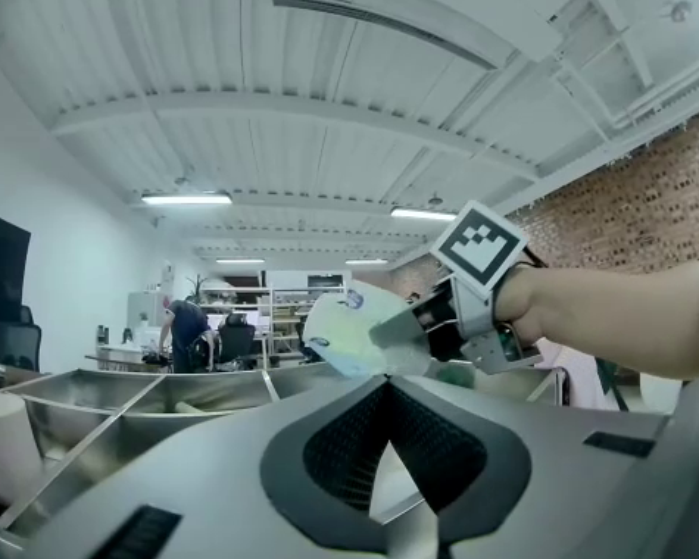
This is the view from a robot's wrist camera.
Weighing pixel [570, 152] against pixel [478, 215] for camera distance, the nearer is pixel [478, 215].
The z-distance from the camera to the packet seen at [346, 333] is 0.9 ft.
The estimated depth of pixel [189, 264] from the camera is 14.3 ft.
